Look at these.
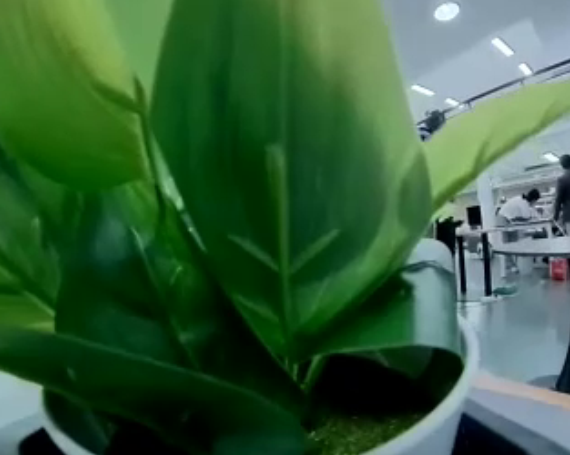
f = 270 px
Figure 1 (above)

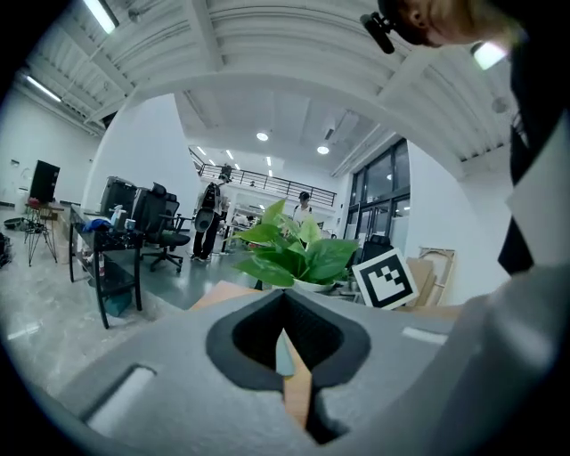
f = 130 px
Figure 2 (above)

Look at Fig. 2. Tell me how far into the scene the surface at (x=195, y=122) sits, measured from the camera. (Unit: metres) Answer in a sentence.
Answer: The distance from the camera to the surface at (x=195, y=122) is 4.89 metres.
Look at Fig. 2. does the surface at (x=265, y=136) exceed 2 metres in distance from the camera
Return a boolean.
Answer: true
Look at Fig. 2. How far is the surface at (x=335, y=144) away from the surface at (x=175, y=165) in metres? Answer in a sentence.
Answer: Measured point to point, the surface at (x=335, y=144) and the surface at (x=175, y=165) are 5.90 metres apart.
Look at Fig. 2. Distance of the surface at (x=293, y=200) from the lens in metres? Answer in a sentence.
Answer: Measured from the camera, the surface at (x=293, y=200) is 6.25 metres away.
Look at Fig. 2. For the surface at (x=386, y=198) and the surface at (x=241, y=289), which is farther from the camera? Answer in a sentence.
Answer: In terms of distance to the camera, between the surface at (x=386, y=198) and the surface at (x=241, y=289) the larger belongs to the surface at (x=386, y=198).
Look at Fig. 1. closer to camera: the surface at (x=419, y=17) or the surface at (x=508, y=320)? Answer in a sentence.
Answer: Of the surface at (x=419, y=17) and the surface at (x=508, y=320), nearest the camera position is the surface at (x=508, y=320).
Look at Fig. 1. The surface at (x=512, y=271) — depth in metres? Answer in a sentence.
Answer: The z-distance from the camera to the surface at (x=512, y=271) is 3.43 metres.
